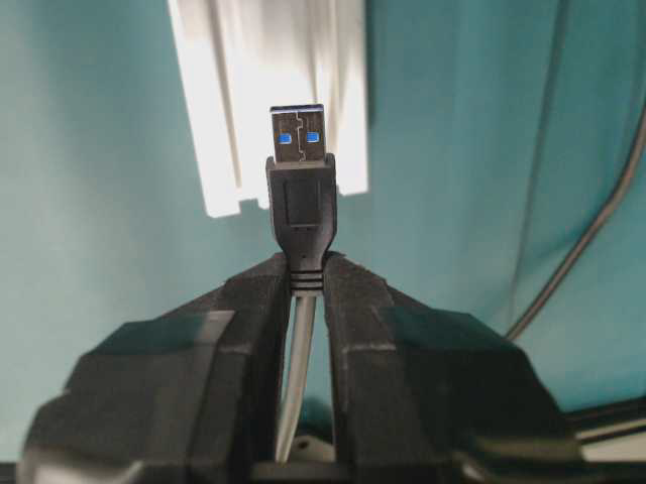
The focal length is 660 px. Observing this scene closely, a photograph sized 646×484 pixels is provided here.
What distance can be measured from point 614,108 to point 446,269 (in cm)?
9.7

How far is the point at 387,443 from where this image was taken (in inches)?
2.66

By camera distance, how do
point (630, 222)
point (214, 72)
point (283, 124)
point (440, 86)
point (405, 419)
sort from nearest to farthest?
1. point (405, 419)
2. point (283, 124)
3. point (214, 72)
4. point (440, 86)
5. point (630, 222)

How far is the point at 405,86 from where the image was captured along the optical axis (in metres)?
0.25

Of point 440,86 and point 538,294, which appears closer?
point 440,86

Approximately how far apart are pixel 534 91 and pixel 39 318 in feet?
0.72

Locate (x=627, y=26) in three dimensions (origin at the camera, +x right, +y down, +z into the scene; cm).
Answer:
(11.7, -8.4, 25.4)

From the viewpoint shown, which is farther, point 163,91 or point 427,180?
point 427,180

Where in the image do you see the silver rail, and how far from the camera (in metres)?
[274, 91], 0.221 metres

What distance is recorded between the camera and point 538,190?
0.29 m

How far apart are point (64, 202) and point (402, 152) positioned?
0.427 feet

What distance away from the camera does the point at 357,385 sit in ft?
0.25

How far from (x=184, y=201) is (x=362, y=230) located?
0.08m

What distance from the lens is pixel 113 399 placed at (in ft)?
0.24

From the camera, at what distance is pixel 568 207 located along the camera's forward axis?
298 millimetres

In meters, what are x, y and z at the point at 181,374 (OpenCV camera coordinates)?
(-0.016, 0.014, 0.076)

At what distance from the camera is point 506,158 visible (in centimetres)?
27.9

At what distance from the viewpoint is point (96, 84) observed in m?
0.22
